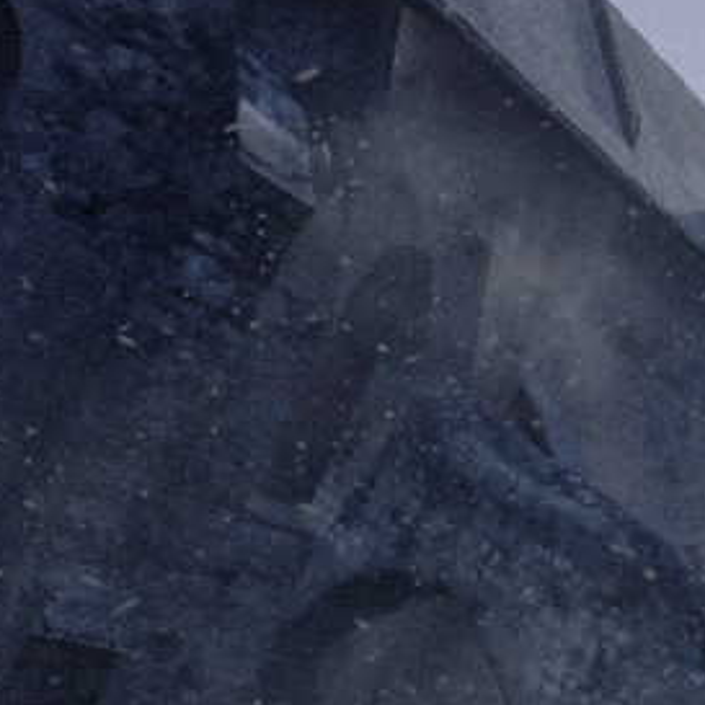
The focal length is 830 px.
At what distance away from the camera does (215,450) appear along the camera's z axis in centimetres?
693

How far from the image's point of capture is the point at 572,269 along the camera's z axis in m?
8.93

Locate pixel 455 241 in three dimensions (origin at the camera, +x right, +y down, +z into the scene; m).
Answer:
(0.97, -1.10, 7.87)

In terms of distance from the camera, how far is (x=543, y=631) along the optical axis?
5792mm

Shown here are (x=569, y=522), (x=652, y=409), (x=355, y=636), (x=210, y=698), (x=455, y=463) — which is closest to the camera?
(x=569, y=522)

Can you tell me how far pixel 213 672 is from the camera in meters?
7.51

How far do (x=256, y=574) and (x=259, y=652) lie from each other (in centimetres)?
71

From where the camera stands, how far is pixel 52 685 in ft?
16.7

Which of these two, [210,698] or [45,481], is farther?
[210,698]

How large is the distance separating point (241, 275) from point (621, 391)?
653 cm

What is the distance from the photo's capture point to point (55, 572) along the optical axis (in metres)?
5.07

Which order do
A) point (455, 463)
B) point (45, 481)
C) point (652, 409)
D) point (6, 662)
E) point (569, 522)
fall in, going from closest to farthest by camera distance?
point (6, 662) → point (45, 481) → point (569, 522) → point (455, 463) → point (652, 409)

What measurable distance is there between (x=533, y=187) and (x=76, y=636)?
18.8ft

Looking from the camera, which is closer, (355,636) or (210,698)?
(210,698)

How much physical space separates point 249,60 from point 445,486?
12.0ft

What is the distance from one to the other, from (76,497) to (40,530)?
1.26ft

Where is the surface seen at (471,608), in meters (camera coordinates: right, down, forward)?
(0.81, 1.68, 6.31)

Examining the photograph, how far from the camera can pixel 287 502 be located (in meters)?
7.97

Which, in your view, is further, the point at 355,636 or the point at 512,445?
the point at 355,636

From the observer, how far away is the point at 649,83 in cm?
1315

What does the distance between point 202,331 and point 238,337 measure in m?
0.27

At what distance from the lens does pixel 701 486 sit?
39.5 ft

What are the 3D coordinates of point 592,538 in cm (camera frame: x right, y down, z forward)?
(153, 111, 578)
